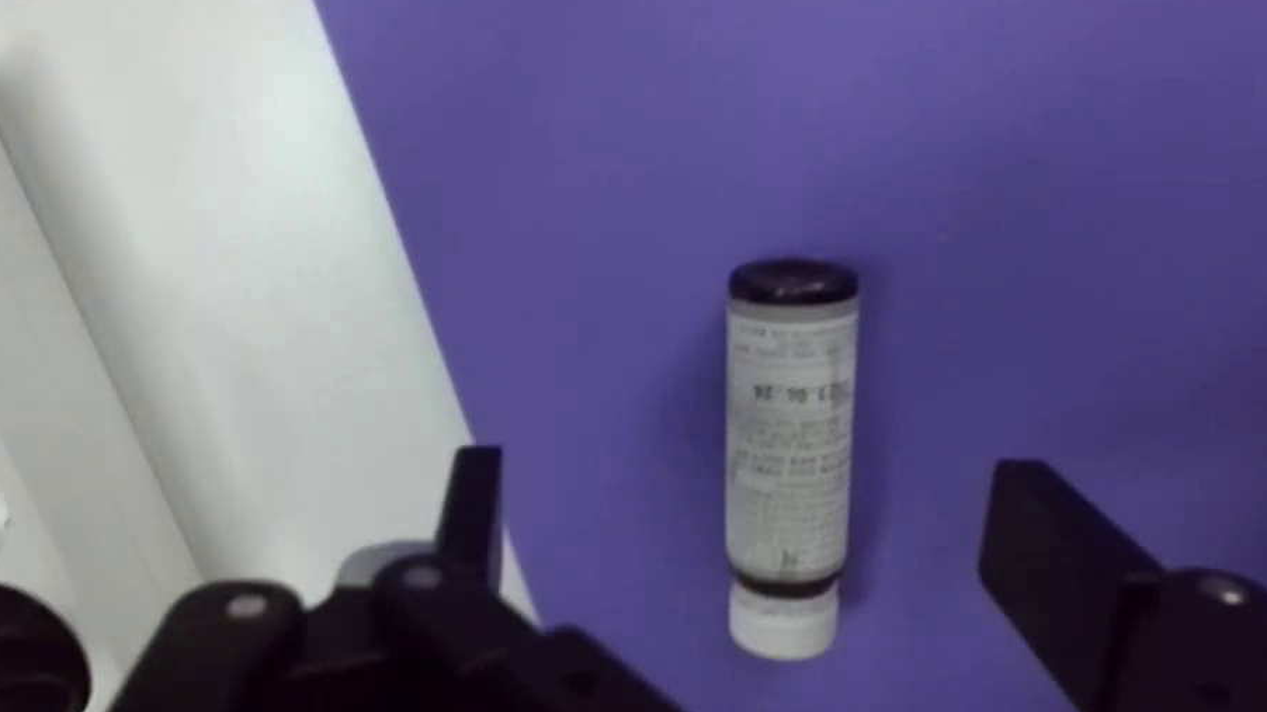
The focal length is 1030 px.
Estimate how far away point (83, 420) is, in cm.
23.5
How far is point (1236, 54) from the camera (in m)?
0.174
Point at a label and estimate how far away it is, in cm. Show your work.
Pixel: (788, 452)
Edge pixels: (728, 441), (852, 442)
Size in the image = sqrt((852 - 728)**2 + (442 - 441)**2) = 124 px
Real size ~ 2.4 cm
Distance = focal length * real size / size in the image = 1030 * 2.4 / 124 = 19.9 cm
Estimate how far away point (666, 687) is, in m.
0.243
